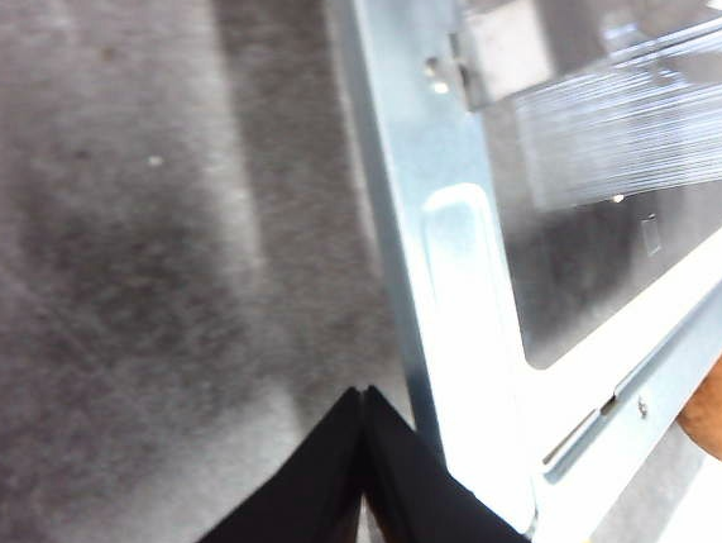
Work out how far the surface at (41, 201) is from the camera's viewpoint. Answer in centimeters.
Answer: 10.0
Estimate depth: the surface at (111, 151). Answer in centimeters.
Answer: 10.9
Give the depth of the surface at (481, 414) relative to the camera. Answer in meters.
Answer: 0.110
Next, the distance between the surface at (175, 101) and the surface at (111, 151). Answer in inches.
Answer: 0.7
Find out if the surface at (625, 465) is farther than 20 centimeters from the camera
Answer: No
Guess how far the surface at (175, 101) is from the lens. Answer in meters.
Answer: 0.117
